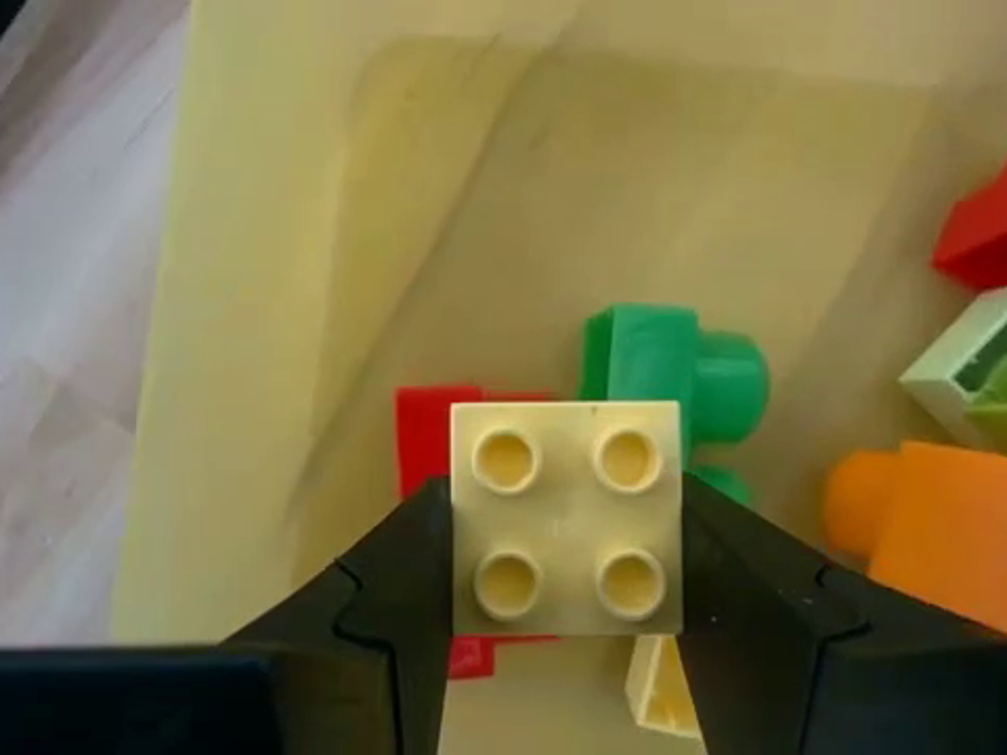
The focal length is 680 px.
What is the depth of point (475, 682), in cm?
18.1
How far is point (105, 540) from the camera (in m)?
0.18
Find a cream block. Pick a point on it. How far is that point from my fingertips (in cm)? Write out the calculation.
Where the fingertips would meet: at (561, 502), depth ≈ 11.0 cm
Cream block: at (569, 516), depth ≈ 9.1 cm
Forward = object depth - fingertip depth = 9.1 - 11.0 = -1.9 cm
Right of the fingertips ≈ -0.1 cm
Down from the fingertips ≈ -0.1 cm
Distance = √(forward² + right² + down²) = √((-1.9)² + (-0.1)² + (-0.1)²) = 1.9 cm
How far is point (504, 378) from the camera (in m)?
0.18
